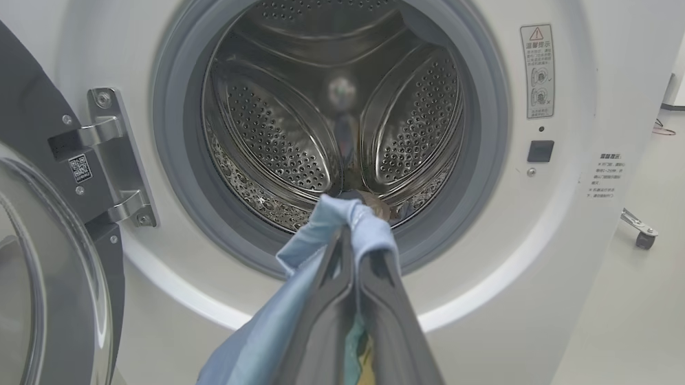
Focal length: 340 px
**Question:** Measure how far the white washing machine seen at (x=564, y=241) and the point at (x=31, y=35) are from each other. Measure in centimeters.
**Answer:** approx. 53 centimeters

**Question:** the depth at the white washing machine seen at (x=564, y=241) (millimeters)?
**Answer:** approx. 352 millimeters

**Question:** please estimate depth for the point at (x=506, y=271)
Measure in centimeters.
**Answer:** approx. 37 centimeters

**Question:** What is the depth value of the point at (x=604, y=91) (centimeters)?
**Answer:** approx. 28 centimeters

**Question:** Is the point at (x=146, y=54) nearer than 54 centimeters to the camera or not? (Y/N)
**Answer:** Y

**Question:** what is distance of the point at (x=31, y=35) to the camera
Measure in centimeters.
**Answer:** approx. 27 centimeters

